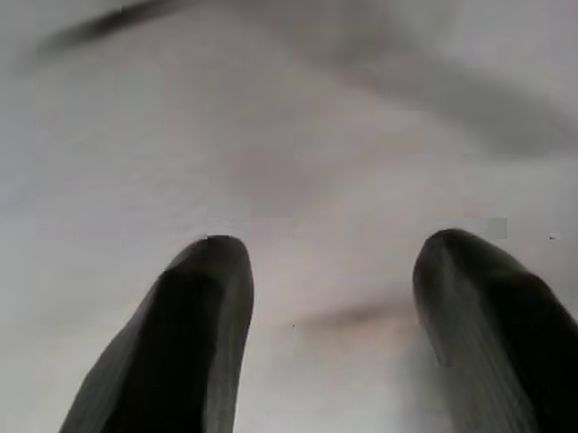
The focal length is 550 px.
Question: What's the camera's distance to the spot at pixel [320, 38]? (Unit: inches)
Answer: 31.2 inches

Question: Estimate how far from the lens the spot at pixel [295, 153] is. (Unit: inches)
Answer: 30.4 inches

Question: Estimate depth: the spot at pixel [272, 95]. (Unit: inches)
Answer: 31.1 inches

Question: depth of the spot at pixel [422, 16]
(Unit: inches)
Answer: 30.5 inches

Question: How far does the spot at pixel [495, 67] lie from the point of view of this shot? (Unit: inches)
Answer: 29.9 inches

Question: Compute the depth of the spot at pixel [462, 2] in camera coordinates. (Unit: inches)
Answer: 30.4 inches

